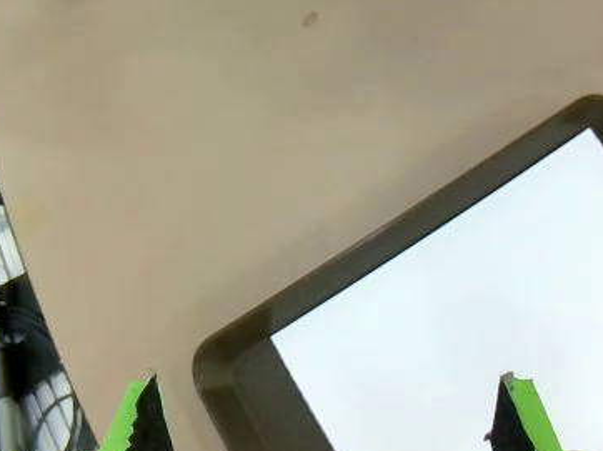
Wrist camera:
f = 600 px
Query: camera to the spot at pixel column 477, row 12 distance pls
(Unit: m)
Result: Approx. 0.474 m
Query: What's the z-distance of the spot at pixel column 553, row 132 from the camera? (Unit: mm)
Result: Approx. 416 mm
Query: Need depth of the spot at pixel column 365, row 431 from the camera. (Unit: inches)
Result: Approx. 16.9 in
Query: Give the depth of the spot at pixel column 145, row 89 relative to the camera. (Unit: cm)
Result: Approx. 55.1 cm
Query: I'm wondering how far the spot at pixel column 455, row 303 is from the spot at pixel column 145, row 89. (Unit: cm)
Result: Approx. 34.4 cm
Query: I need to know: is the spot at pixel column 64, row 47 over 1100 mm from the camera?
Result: No
